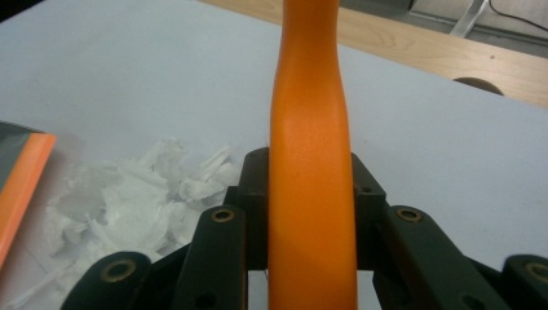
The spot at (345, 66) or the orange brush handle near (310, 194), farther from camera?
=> The spot at (345, 66).
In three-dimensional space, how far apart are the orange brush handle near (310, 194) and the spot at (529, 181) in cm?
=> Somewhere around 19.0 centimeters.
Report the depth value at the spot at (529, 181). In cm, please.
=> The camera is 18.2 centimeters from the spot at (529, 181).
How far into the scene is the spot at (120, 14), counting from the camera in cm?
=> 34.2 centimeters, roughly.
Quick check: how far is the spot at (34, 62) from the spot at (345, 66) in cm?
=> Roughly 32.9 centimeters in a straight line.
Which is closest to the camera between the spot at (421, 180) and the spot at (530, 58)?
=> Going with the spot at (421, 180).
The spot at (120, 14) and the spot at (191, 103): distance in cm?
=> I get 19.4 centimeters.
